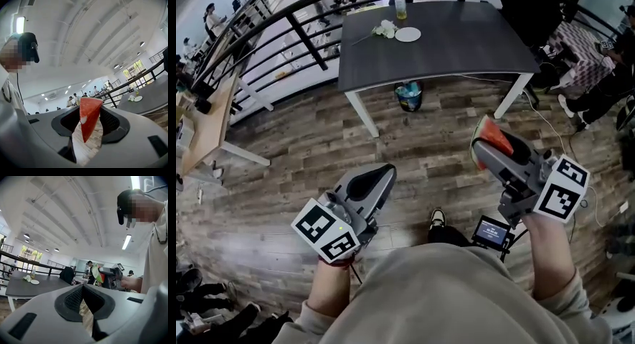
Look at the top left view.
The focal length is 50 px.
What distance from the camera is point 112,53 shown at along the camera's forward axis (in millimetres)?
3956

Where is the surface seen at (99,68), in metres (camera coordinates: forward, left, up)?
(5.059, -1.678, 1.709)

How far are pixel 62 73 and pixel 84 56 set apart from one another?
6.391 ft

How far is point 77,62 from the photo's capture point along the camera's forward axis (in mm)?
3316

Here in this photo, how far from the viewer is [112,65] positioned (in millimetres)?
6118

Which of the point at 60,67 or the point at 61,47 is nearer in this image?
the point at 61,47

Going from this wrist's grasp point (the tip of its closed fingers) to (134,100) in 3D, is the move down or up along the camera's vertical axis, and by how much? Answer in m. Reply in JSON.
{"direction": "down", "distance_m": 0.241}

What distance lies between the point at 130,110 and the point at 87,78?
324.1 cm

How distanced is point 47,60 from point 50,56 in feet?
1.262

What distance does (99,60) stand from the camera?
15.388 feet

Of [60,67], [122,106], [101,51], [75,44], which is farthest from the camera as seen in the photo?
[101,51]

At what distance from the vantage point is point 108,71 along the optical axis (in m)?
5.984

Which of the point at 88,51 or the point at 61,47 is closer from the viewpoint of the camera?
the point at 61,47

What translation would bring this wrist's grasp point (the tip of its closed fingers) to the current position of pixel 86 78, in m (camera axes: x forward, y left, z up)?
(3.443, -0.190, 0.418)

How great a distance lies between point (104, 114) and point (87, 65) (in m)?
4.446

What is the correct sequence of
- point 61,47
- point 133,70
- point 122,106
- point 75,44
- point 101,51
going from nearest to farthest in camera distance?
point 122,106
point 61,47
point 75,44
point 101,51
point 133,70

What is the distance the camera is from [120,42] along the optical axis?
108.26 inches

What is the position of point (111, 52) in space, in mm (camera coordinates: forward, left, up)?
(3662, -2508, 2928)

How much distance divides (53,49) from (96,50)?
9.613 feet

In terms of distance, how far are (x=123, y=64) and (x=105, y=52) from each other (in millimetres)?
3991

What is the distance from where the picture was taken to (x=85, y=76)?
3.549 meters

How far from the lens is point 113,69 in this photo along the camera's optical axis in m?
6.705

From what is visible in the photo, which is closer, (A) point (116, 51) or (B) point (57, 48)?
(B) point (57, 48)

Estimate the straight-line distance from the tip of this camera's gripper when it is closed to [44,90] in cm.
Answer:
258.6

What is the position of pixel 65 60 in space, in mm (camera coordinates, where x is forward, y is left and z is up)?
(2749, 1156, 1389)

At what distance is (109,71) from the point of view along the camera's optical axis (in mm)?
6166

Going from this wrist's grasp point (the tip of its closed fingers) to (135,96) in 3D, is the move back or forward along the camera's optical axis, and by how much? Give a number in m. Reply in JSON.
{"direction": "forward", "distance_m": 0.535}
